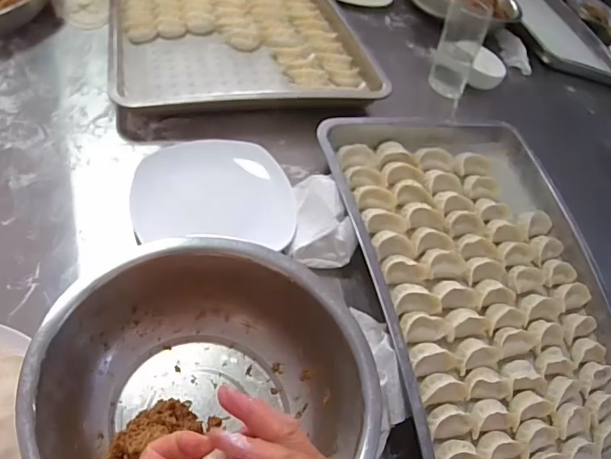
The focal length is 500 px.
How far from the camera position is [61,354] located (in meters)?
0.356

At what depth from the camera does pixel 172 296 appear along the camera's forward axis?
1.481 feet

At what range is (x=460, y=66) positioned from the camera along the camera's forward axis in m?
0.755

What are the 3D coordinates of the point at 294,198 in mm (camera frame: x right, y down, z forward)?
(-12, -35, 561)

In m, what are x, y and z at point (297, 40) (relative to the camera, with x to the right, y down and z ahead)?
(0.004, -0.303, 0.761)

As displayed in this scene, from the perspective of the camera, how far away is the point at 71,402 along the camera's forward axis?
35.8 cm

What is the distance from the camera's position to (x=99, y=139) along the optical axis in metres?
0.601

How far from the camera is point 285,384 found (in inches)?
17.57

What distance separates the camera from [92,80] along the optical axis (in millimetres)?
670

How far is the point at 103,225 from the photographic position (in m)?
0.511

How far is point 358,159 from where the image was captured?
24.05 inches

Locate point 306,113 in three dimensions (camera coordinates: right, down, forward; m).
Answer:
(0.008, -0.162, 0.690)

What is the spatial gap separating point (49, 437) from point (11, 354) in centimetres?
12.0
